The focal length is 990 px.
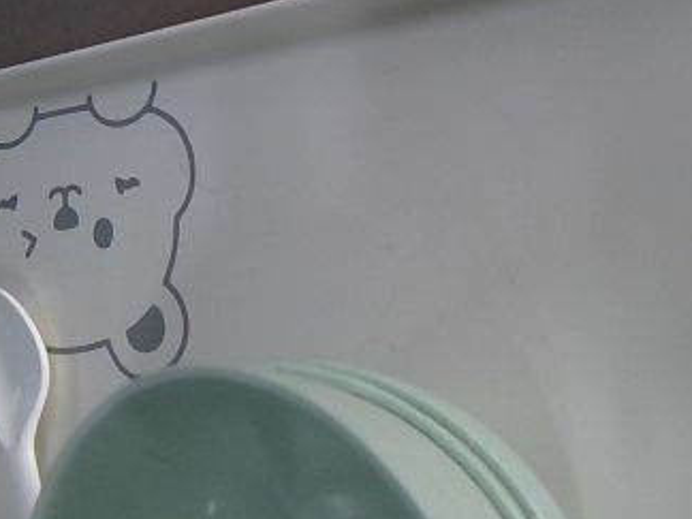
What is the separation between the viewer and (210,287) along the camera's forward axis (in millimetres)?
313

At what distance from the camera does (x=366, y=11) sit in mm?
287

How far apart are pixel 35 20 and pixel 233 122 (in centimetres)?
10.1

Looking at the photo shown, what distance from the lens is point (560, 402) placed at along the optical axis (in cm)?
25.6

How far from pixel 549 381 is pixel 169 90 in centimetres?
15.6

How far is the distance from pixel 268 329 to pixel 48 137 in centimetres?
11.5

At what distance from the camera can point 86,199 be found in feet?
1.12

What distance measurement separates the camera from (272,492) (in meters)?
0.25

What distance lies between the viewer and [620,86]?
251mm

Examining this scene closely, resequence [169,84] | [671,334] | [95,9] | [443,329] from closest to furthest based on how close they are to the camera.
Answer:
[671,334] → [443,329] → [169,84] → [95,9]

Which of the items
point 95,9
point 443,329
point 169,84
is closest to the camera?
point 443,329

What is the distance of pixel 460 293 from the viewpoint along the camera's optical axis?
271 millimetres

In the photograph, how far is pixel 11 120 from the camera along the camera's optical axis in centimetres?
36.0

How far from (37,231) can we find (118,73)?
64 mm

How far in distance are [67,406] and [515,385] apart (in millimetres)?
160

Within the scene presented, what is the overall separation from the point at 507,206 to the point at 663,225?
0.04 meters

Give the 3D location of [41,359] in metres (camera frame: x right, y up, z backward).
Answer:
(-0.102, -0.034, -0.336)

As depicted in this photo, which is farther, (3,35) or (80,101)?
(3,35)

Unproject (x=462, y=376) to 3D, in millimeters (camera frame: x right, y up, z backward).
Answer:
(32, -32, -269)

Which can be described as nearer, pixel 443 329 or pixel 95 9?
pixel 443 329

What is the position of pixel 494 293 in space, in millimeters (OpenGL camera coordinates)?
(40, -9, -266)

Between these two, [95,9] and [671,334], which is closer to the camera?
[671,334]

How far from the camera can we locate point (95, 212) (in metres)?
0.34
